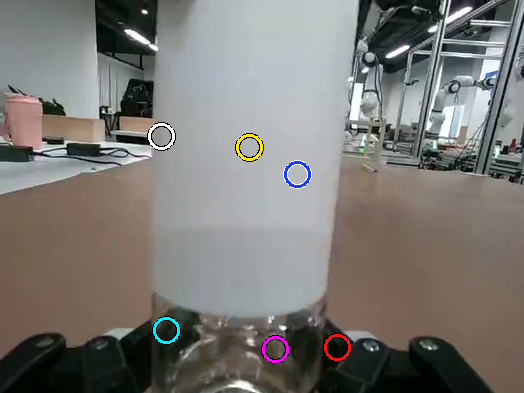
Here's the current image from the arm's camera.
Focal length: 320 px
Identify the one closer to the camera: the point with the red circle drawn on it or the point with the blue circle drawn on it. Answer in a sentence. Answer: Closer: the point with the blue circle drawn on it
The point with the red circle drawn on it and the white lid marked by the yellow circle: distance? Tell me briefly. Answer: Close to 0.072 metres.
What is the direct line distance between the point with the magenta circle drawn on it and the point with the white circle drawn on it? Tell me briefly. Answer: About 0.069 metres, straight-line.
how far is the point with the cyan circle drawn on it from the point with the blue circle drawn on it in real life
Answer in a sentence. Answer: It comes to 0.063 metres.
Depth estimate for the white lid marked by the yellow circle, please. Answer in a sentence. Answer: That's 0.077 metres.
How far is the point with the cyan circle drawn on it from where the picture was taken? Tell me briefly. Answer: Roughly 0.098 metres from the viewpoint.
